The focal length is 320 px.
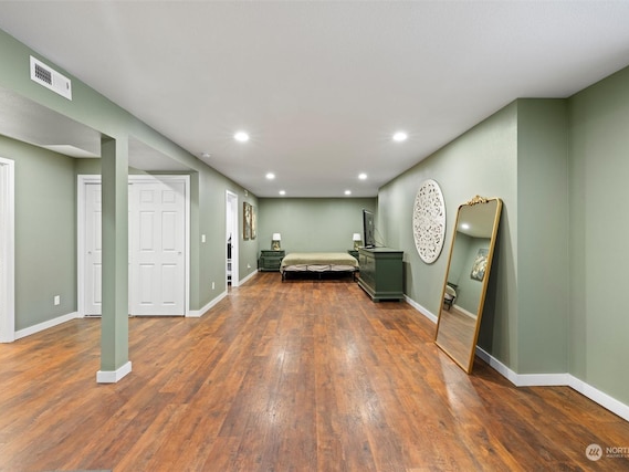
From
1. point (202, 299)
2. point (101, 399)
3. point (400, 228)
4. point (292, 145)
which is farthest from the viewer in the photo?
point (400, 228)

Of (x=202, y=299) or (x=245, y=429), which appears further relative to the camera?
(x=202, y=299)

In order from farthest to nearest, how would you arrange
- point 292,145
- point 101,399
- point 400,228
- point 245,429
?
point 400,228, point 292,145, point 101,399, point 245,429

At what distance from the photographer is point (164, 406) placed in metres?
2.34

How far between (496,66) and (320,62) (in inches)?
46.9

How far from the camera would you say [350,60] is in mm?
2049

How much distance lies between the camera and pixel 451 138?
3.82m

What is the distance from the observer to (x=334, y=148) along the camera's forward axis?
4.23 m

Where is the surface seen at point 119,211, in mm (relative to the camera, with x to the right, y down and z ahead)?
(-1704, -213, 2806)

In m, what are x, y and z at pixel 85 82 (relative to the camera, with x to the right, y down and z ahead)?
(-1.69, -1.14, 2.37)

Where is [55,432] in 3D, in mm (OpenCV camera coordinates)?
(-1654, 1258, 2048)

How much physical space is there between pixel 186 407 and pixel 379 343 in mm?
2154

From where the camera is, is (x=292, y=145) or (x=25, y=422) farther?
(x=292, y=145)

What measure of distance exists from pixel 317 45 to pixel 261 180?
5047mm

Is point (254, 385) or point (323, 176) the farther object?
point (323, 176)

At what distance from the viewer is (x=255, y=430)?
6.73ft

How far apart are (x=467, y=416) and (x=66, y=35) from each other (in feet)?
11.3

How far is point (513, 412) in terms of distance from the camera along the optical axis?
2.26m

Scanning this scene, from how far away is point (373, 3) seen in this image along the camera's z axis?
155 cm

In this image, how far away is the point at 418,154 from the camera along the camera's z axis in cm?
458

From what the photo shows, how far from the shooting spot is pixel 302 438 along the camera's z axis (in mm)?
1971

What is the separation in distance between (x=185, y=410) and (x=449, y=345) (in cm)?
257

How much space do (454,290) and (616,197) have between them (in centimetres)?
164
